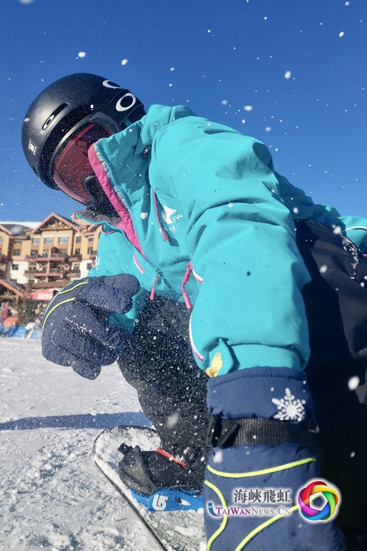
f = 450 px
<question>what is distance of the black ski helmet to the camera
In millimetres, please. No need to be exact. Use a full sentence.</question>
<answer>From the look of it, the black ski helmet is 928 millimetres from the camera.</answer>
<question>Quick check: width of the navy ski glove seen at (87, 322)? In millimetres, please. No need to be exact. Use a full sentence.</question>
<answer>Width-wise, the navy ski glove seen at (87, 322) comes in at 130 millimetres.</answer>
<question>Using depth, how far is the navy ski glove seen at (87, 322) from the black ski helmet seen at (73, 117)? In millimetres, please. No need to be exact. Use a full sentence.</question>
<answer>In the real scene, the navy ski glove seen at (87, 322) and the black ski helmet seen at (73, 117) are separated by 488 millimetres, point to point.</answer>
